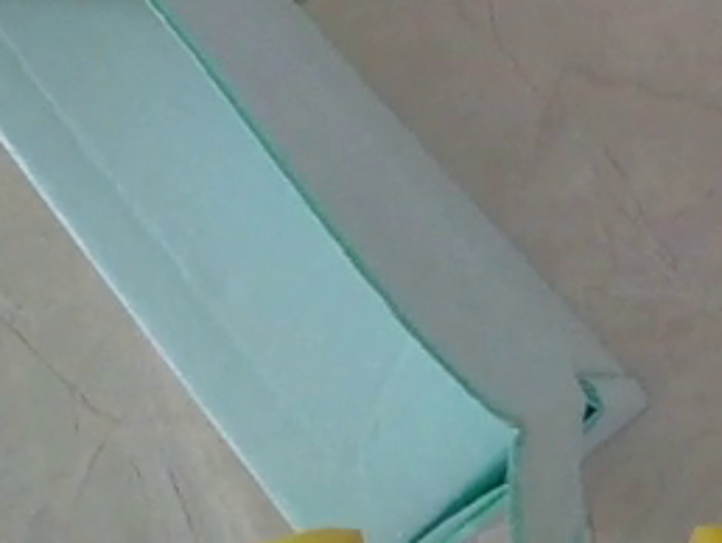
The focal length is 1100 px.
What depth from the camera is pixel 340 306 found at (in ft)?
0.485

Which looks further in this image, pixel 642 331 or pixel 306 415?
pixel 642 331

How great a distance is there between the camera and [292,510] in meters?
0.148

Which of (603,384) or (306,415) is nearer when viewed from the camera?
(306,415)

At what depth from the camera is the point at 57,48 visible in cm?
16.5

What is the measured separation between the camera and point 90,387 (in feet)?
0.889

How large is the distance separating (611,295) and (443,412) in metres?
0.105

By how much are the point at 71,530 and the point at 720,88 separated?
179 mm

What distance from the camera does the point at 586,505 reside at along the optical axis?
0.234 meters

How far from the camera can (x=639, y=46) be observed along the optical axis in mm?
241

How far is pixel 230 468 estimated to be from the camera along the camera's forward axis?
0.848ft

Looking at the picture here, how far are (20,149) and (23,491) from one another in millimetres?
131

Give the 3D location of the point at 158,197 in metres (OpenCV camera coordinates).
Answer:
(-0.028, -0.011, 0.158)

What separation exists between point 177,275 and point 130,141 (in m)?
0.021

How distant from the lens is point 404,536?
0.467ft

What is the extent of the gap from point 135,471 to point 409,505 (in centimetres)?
13.6

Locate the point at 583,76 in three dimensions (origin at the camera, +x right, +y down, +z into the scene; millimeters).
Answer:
(51, -44, 244)

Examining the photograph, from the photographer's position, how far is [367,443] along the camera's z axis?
145mm

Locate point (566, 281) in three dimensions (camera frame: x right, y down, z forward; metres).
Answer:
(0.046, 0.002, 0.240)
